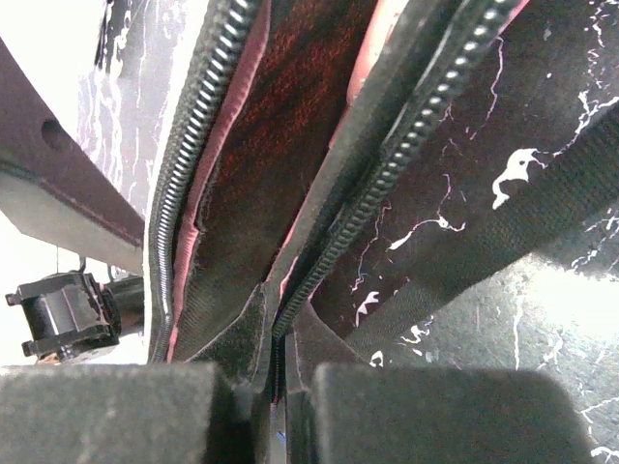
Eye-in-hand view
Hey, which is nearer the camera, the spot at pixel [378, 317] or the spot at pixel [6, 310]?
the spot at pixel [378, 317]

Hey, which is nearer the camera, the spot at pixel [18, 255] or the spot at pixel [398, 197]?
the spot at pixel [398, 197]

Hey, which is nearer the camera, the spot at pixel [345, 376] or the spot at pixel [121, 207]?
the spot at pixel [345, 376]

